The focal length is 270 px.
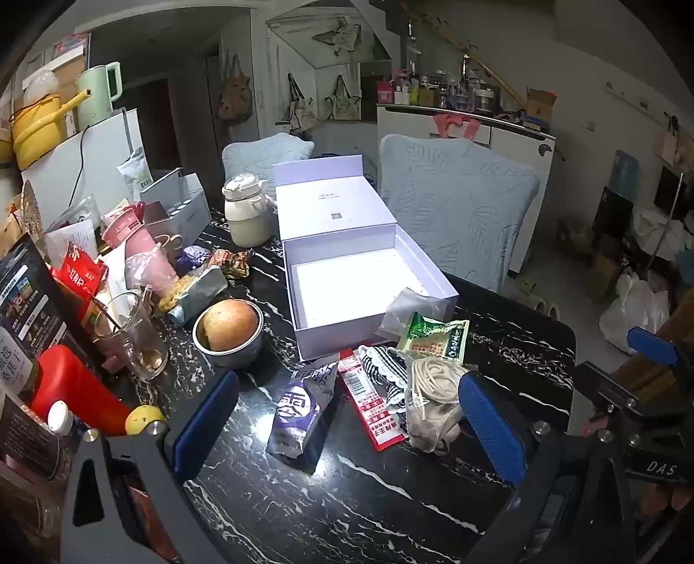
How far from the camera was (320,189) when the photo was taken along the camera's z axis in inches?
22.87

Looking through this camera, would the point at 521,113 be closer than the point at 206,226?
No

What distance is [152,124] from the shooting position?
2.294m

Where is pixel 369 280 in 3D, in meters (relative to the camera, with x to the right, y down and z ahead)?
(0.040, -0.023, 0.457)

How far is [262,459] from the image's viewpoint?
238mm

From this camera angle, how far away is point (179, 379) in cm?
31.1

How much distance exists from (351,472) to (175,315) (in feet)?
1.147

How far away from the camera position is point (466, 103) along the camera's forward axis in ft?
4.239

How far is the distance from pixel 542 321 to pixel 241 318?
46.7 cm

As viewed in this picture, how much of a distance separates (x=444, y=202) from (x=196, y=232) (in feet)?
2.189

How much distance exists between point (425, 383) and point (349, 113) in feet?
8.809

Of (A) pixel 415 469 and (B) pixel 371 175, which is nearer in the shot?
(A) pixel 415 469

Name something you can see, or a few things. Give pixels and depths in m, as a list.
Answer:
- green snack packet (436, 336): 0.279 m
- black-and-white striped cloth (387, 369): 0.262 m
- red sachet (369, 403): 0.281 m
- purple-and-white pouch (297, 416): 0.244 m
- steel bowl (229, 347): 0.291 m
- open white box (359, 286): 0.446 m

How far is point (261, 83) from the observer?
1443 mm

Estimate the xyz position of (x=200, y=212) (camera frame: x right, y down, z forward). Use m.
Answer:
(-0.404, -0.225, 0.636)

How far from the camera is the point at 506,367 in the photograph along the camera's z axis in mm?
309

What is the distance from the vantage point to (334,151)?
2241 millimetres

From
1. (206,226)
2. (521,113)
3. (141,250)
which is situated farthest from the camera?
(521,113)
